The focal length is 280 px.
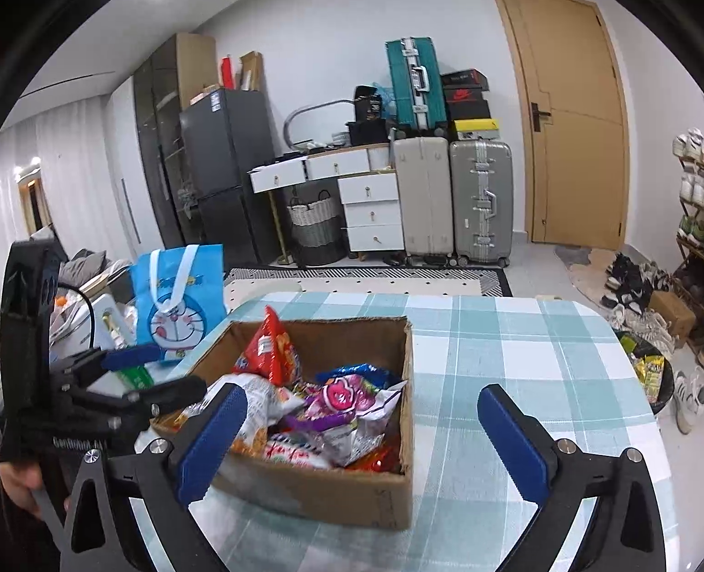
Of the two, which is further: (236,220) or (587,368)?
(236,220)

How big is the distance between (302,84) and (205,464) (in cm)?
274.0

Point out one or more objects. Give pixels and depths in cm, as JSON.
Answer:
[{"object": "box", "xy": [349, 491], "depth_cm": 14.8}]

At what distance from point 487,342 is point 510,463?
0.37 m

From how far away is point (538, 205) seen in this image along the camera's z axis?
1.94 metres

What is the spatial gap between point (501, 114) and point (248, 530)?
2.57 m

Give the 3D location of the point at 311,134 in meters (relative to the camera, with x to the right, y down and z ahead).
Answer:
(-0.365, -1.350, 2.216)

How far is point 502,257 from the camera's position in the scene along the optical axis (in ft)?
5.85

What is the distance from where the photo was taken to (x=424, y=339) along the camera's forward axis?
44.1 cm

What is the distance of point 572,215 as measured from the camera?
1844 millimetres

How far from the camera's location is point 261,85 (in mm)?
2109

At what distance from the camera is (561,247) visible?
2.00m

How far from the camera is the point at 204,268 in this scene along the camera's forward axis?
2.022 feet

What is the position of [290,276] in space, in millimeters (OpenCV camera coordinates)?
(-491, -80, 2212)

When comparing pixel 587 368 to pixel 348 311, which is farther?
pixel 348 311

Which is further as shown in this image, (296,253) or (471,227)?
(296,253)

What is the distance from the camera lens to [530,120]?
163.1 centimetres

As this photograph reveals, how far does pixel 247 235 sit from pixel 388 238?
1.21m
